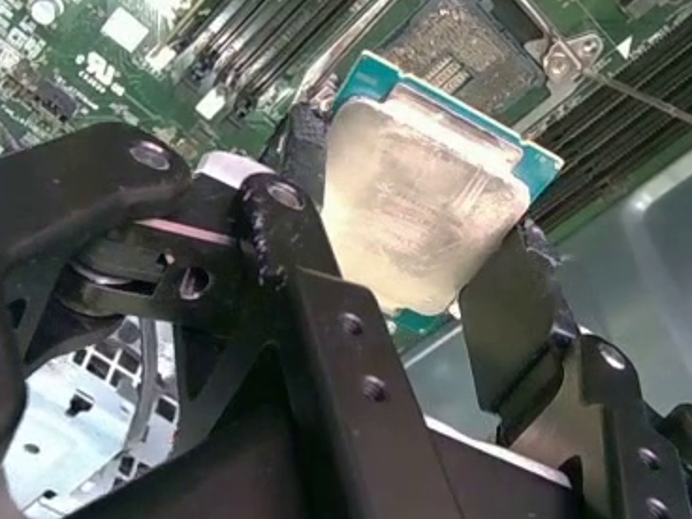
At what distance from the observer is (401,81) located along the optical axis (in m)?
0.14

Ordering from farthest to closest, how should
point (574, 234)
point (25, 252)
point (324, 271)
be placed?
point (574, 234)
point (324, 271)
point (25, 252)

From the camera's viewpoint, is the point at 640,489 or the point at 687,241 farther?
the point at 687,241

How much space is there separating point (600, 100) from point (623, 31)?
0.087 feet

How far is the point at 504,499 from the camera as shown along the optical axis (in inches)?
3.33

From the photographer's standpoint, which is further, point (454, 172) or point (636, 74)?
point (636, 74)

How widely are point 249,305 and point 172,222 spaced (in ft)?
0.06

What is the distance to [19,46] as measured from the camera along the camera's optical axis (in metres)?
0.27

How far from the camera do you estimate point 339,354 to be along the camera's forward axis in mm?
81

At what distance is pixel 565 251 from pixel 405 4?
12.4cm

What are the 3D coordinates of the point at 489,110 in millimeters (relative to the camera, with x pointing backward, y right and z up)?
(-279, 54, 56)

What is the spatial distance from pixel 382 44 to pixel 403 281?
136 millimetres

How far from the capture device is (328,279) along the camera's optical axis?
94mm

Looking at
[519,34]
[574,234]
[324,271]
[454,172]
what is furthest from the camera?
[574,234]

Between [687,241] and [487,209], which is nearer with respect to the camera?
[487,209]

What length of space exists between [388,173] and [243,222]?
4.2cm

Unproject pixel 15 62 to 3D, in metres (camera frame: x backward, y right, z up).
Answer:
(-0.278, -0.123, 0.073)

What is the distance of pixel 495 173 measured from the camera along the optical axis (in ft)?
0.47

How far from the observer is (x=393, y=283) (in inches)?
6.25

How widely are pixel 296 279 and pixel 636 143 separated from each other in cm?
23.5

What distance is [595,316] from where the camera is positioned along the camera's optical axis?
0.914ft

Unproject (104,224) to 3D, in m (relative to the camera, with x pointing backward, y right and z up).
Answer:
(-0.093, -0.030, 0.004)

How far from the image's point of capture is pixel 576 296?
0.29 meters
